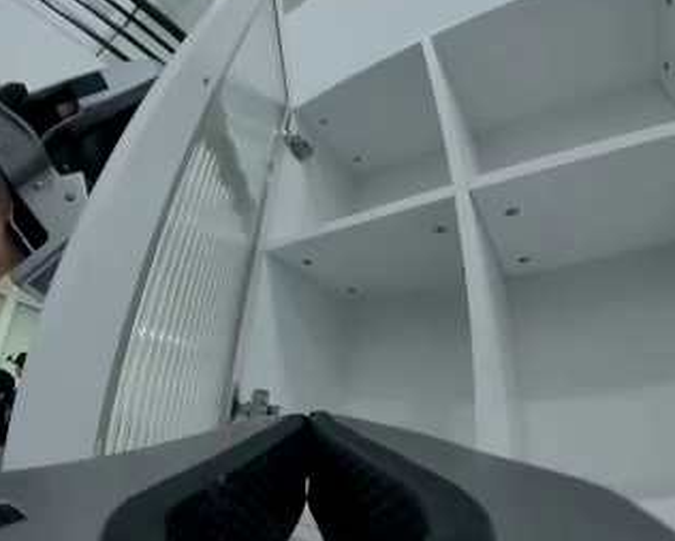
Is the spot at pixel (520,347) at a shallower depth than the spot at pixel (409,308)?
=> Yes.
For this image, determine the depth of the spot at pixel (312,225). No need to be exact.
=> 56 cm.
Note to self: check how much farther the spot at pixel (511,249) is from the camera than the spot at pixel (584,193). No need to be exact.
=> 11 cm.
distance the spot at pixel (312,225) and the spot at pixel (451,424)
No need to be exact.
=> 39 cm.
